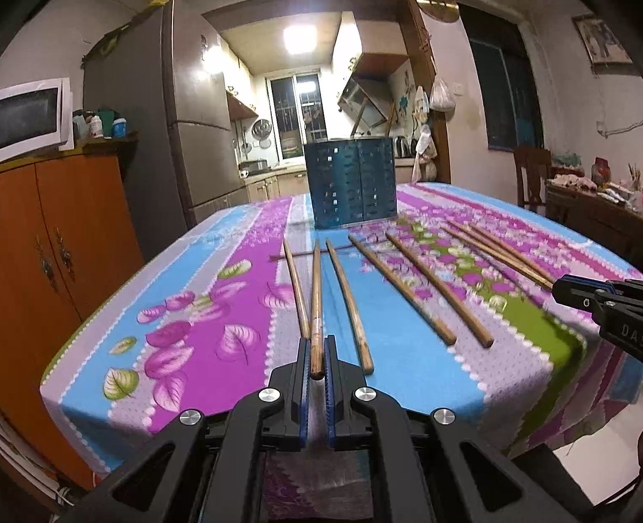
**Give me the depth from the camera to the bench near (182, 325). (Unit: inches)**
About 8.1 in.

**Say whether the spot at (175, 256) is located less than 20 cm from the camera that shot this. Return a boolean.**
False

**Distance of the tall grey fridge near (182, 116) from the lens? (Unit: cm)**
About 78.1 cm.

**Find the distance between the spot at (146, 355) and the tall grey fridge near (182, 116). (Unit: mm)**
About 973 mm.

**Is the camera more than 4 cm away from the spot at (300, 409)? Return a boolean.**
True

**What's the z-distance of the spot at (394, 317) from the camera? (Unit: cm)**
About 18.2 cm.

